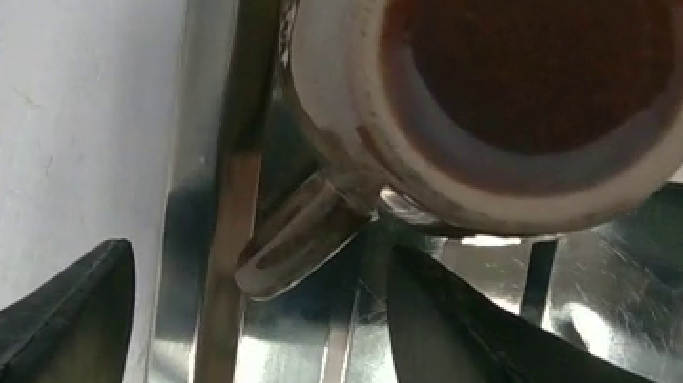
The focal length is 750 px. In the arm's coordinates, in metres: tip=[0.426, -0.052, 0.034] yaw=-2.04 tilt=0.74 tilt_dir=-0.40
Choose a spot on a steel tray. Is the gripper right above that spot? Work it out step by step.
Steel tray: pixel (222, 92)
Spot straight below the gripper: (262, 249)
Gap right in the image ≈ -0.010 m
Gap up in the image ≈ 0.032 m
Image right, in the arm's axes = (cos(yaw), sin(yaw)) = (cos(-2.04), sin(-2.04)) = (-0.452, -0.892)
Image up, in the arm's axes = (-sin(yaw), cos(yaw)) = (0.892, -0.452)
Move = gap right · image right + gap up · image up = -0.010 · (-0.452, -0.892) + 0.032 · (0.892, -0.452) = (0.033, -0.006) m
New position = tip + move = (0.426, -0.052) + (0.033, -0.006) = (0.459, -0.058) m
Distance to move = √(0.033² + (-0.006)²) = 0.034 m
Lined up (within 0.02 m)? 0.034 ≥ 0.02, so no
